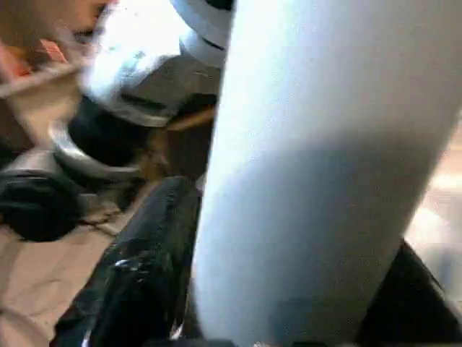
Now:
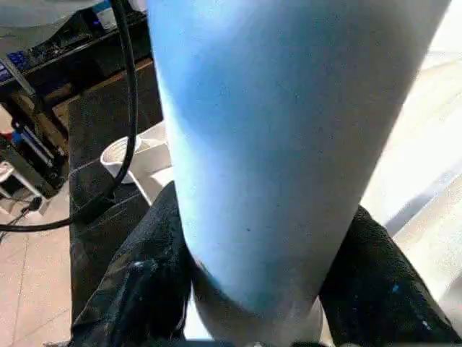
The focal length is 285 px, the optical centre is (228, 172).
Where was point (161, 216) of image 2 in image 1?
on the gripper
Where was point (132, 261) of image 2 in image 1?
on the gripper
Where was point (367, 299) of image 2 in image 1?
on the gripper
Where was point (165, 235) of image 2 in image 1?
on the gripper
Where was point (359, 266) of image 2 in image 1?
on the gripper
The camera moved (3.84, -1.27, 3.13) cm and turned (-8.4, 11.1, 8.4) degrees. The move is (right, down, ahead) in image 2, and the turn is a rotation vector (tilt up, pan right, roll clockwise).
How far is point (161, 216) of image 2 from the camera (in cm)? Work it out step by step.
Match in image 1: it moves with the camera, so can't triangulate
Depth ≈ 7.8 cm
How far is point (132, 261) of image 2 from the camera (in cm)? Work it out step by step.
Match in image 1: it moves with the camera, so can't triangulate
Depth ≈ 6.3 cm
